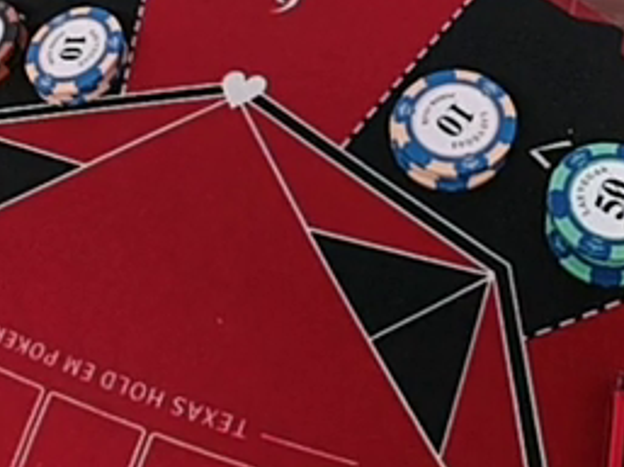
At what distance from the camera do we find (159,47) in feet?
1.002

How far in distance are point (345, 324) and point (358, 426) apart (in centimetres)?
3.2

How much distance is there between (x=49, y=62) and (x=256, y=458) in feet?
0.538

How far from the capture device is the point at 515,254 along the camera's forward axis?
0.815 ft

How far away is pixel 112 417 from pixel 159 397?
16 millimetres

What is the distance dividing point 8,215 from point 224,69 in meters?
0.094

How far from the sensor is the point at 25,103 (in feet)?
0.994

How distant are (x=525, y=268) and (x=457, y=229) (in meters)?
0.025

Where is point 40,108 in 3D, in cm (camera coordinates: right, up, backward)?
(-10.4, 4.5, -30.1)

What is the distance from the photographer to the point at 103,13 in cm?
30.4

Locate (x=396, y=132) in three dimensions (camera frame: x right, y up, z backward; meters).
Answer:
(0.027, 0.032, -0.263)

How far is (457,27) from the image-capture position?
0.290 m

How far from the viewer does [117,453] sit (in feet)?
0.785

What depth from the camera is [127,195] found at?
0.278 meters

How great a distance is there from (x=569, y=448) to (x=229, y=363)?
4.02 inches

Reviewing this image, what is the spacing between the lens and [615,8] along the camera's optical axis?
0.288 m

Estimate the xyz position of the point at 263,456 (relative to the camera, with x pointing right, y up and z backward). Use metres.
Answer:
(-0.015, -0.064, -0.233)

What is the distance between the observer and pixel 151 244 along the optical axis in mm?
269
